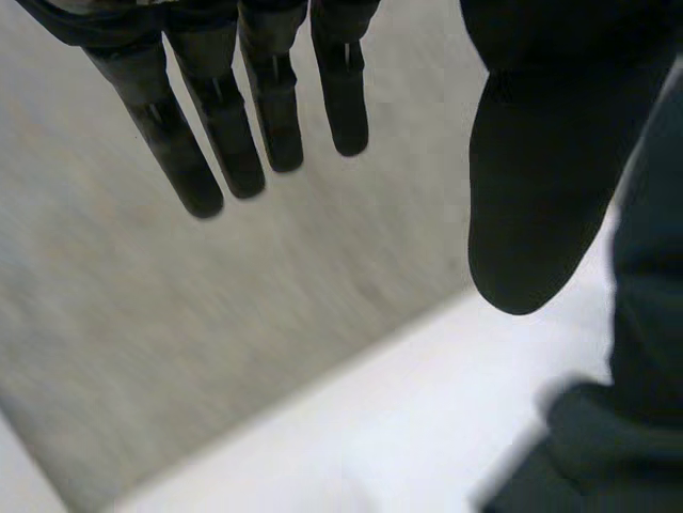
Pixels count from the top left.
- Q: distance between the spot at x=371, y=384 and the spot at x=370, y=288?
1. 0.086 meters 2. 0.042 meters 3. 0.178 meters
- 3
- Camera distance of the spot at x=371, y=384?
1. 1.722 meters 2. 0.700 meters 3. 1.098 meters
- 2
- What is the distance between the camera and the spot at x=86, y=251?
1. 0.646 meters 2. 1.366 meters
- 1
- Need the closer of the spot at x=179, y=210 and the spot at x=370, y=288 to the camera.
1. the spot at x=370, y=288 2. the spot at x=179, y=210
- 2
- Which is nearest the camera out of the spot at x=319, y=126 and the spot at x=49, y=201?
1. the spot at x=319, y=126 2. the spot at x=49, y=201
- 2
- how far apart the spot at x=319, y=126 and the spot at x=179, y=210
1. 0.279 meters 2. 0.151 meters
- 1
